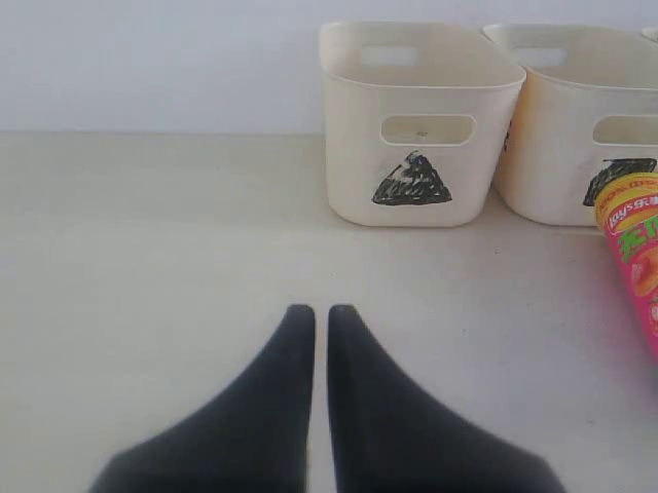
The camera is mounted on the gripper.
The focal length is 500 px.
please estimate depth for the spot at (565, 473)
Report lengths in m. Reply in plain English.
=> The camera is separated from the spot at (565, 473) by 0.277 m.
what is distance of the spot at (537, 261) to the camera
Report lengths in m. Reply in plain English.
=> The spot at (537, 261) has a depth from the camera of 0.436 m.
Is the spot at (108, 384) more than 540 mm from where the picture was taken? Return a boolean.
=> False
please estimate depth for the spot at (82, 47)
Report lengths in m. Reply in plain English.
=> The range from the camera to the spot at (82, 47) is 0.586 m.
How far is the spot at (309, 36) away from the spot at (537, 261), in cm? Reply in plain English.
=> Measured point to point, the spot at (309, 36) and the spot at (537, 261) are 36.3 cm apart.
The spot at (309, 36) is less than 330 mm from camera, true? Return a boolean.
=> False
